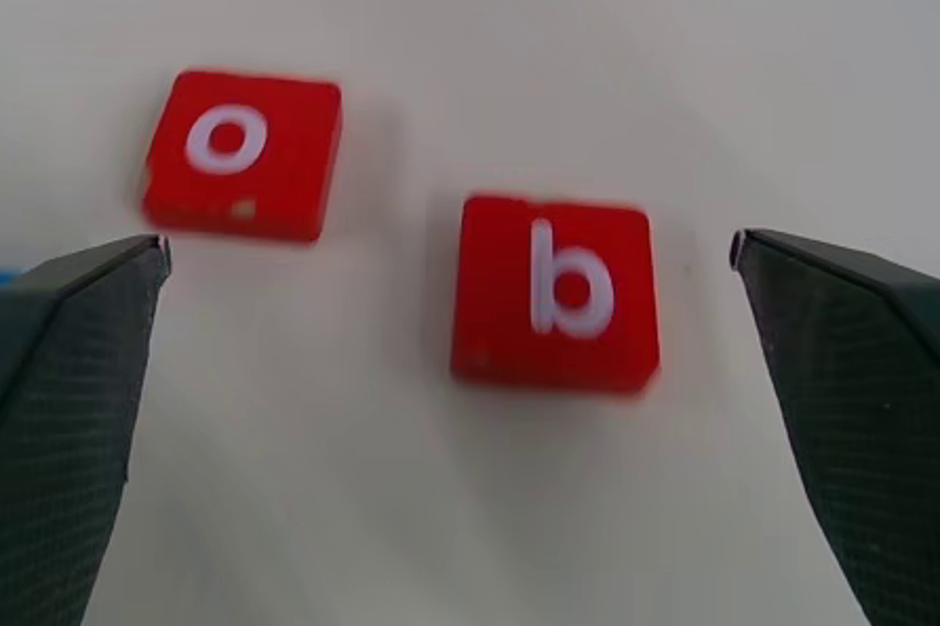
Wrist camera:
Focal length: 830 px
the red block near <555, 302> width across: 31 mm
the red block near <555, 302> depth: 133 mm
